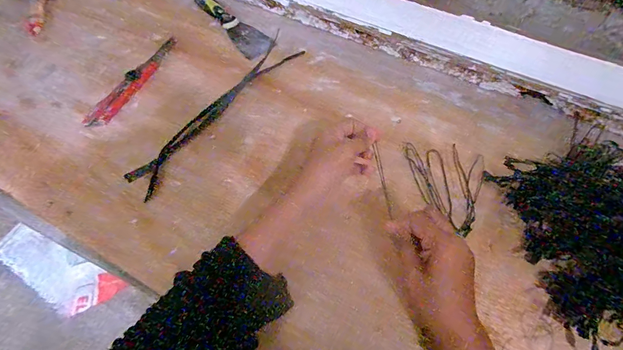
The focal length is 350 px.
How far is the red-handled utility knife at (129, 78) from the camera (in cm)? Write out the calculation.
Edges: (173, 37), (90, 126)
Actual span parallel to the image plane ≈ 18.3 cm
Span in pixels = √((173 − 90)² + (126 − 37)²) = 122 px
Distance = focal length × actual span / span in pixels = 350 × 18.3 / 122 = 52.5 cm
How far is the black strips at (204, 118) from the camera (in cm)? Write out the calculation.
Edges: (143, 200), (302, 50)
Actual span parallel to the image plane ≈ 31.7 cm
Span in pixels = √((302 − 143)² + (200 − 50)²) = 219 px
Distance = focal length × actual span / span in pixels = 350 × 31.7 / 219 = 50.7 cm
